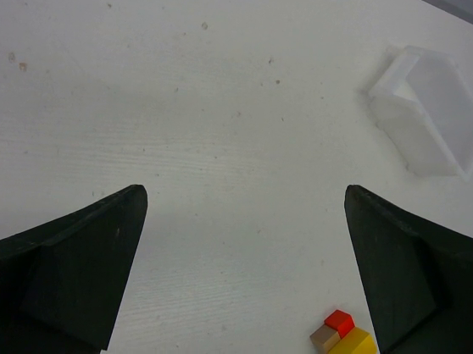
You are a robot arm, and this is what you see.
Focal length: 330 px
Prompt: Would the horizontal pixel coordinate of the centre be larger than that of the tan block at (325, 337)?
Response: No.

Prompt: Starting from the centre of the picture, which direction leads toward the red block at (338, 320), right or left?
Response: Right.

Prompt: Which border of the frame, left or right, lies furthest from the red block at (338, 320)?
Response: Left.

